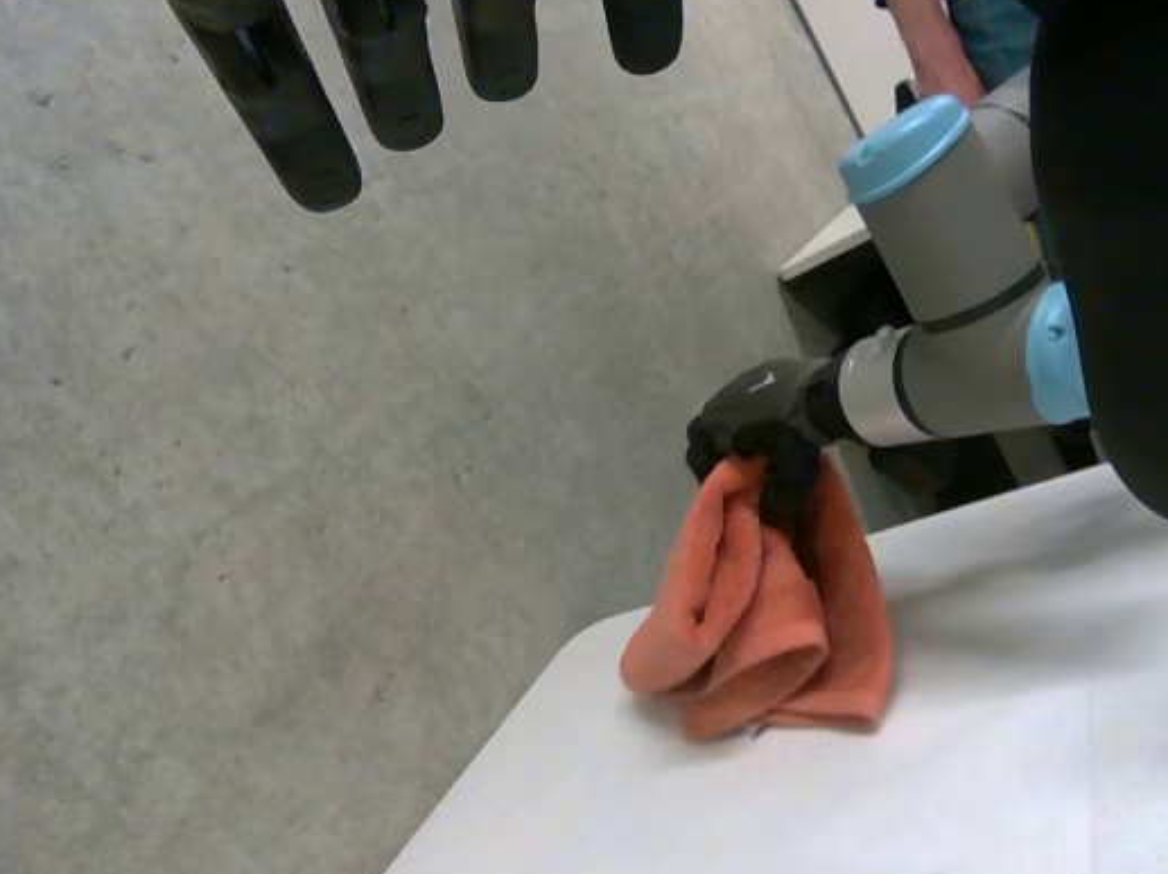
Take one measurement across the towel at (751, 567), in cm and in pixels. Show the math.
True span ≈ 17.9 cm
Opposite edges: (746, 458), (760, 724)
Span in pixels = sqrt((760 - 746)^2 + (724 - 458)^2) = 266 px
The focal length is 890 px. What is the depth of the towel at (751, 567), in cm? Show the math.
Depth = focal length * true span / span in pixels = 890 * 17.9 / 266 = 59.9 cm
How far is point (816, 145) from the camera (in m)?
2.308
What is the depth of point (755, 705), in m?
0.586
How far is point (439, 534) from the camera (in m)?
0.862
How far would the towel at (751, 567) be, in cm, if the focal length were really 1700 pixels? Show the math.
Depth = focal length * true span / span in pixels = 1700 * 17.9 / 266 = 114.4 cm
